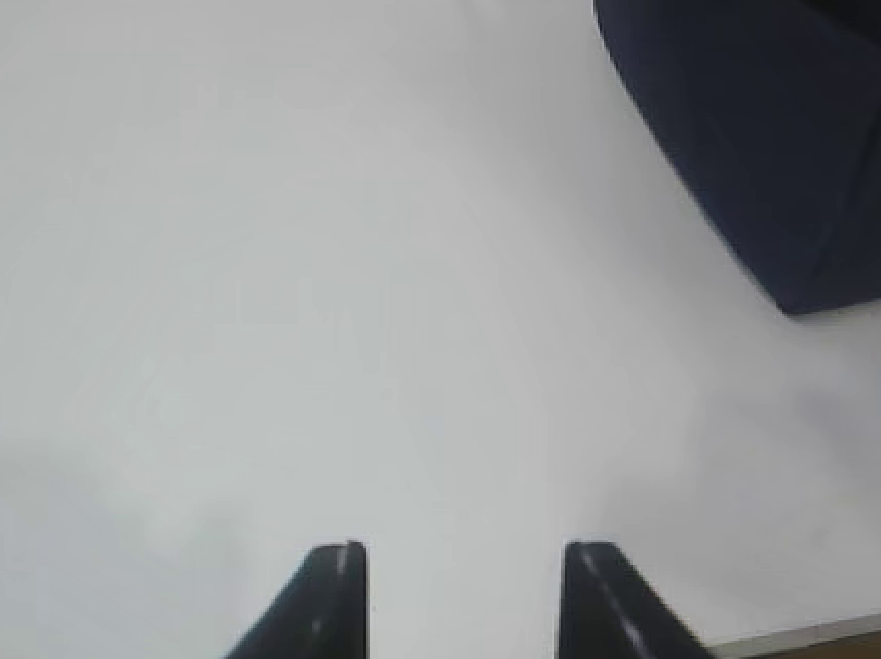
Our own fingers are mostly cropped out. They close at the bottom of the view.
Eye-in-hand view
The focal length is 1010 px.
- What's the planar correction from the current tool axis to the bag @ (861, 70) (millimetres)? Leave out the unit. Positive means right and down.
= 125, -44
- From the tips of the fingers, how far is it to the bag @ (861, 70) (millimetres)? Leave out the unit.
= 264
